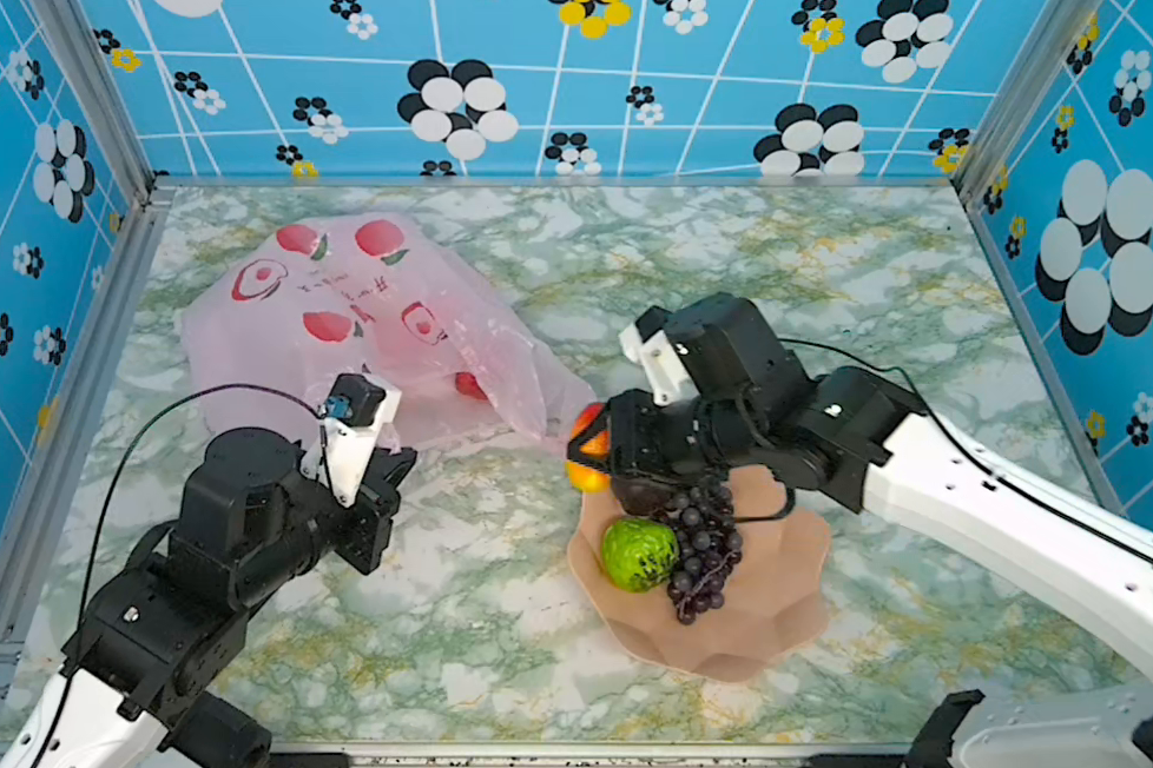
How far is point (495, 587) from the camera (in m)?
0.873
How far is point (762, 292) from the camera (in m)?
1.111
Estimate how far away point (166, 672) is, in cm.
50.3
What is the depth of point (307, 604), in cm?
86.6
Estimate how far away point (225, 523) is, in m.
0.524
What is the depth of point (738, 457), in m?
0.635
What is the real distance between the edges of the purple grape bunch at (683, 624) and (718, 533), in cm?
9.3
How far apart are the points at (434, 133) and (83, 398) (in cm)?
56.2
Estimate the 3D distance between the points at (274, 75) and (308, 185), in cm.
17.7
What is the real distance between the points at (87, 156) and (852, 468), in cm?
101.3
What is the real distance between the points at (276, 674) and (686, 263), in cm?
67.6
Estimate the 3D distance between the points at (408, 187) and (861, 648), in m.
0.779
